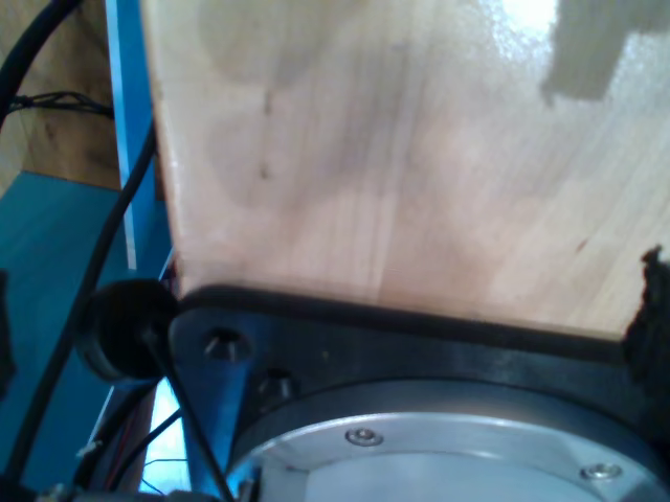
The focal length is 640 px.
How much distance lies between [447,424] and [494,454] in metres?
0.015

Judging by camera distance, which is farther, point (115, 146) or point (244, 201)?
point (115, 146)

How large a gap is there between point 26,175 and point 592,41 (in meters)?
1.162

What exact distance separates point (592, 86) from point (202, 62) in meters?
0.058

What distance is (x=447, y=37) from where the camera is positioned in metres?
0.092

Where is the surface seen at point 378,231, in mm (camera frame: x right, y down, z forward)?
(9, -4, 118)

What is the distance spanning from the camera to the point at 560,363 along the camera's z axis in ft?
0.428

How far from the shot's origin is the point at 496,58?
93 millimetres

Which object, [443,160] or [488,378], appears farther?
[488,378]

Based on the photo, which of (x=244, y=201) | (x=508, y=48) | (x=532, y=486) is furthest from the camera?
(x=532, y=486)

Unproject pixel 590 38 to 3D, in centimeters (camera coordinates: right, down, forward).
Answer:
(3.6, -3.0, 9.0)

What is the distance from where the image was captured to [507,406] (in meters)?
0.133

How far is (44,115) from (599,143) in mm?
1056

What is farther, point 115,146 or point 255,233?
point 115,146

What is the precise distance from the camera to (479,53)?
93mm

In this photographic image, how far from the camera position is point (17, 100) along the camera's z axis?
0.988 meters

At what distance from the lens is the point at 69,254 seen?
3.286 ft

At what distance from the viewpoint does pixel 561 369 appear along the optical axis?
132mm

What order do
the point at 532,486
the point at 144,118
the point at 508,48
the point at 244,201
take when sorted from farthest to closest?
1. the point at 144,118
2. the point at 532,486
3. the point at 244,201
4. the point at 508,48

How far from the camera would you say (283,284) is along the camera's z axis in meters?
0.131

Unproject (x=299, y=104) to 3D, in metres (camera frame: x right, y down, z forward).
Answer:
(-0.005, -0.024, 0.101)

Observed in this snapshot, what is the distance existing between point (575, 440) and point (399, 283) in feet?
0.169

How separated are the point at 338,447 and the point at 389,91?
0.085 m
